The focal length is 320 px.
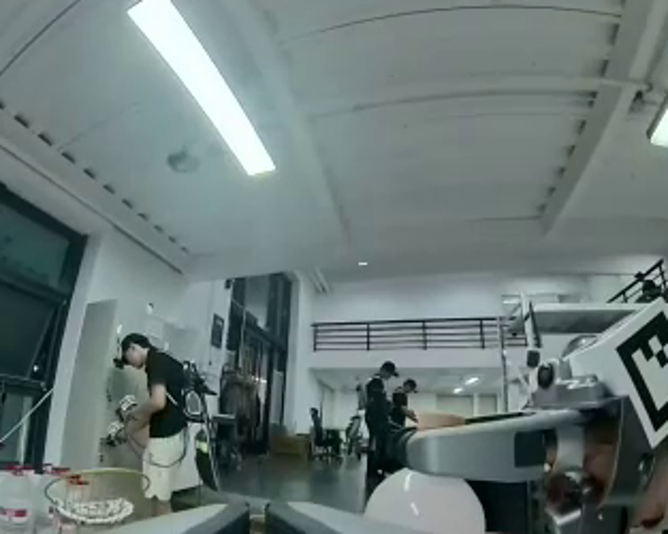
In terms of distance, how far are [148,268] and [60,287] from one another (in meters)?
0.951

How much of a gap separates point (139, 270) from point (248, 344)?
2322 millimetres

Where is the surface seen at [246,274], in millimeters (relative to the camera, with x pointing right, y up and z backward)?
(-942, -62, -3467)

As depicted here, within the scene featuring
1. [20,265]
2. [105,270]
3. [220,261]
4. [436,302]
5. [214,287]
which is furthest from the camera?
[436,302]

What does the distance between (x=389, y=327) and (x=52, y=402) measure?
16.968 ft

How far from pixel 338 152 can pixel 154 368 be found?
6.599 feet

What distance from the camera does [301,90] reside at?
1.966m

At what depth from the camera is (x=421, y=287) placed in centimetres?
603.3

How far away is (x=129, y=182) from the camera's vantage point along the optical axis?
249.2 centimetres

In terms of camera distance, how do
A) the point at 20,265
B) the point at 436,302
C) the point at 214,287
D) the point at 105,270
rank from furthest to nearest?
the point at 436,302
the point at 214,287
the point at 105,270
the point at 20,265

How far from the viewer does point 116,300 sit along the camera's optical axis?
6.865 feet

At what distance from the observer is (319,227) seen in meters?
3.297

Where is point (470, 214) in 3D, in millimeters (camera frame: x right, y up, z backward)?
(1270, 511, -3100)

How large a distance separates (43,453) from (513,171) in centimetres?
439.9

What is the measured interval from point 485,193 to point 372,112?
1285 millimetres

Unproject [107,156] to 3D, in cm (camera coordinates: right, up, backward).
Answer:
(-171.6, 97.2, -220.2)

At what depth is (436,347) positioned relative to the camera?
554.6cm

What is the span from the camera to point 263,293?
5.212m

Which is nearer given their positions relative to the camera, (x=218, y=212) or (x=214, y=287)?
(x=218, y=212)

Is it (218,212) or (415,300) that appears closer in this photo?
(218,212)

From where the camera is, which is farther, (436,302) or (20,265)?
(436,302)

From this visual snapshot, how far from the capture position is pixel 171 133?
213.1cm

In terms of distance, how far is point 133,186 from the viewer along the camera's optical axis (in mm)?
2557
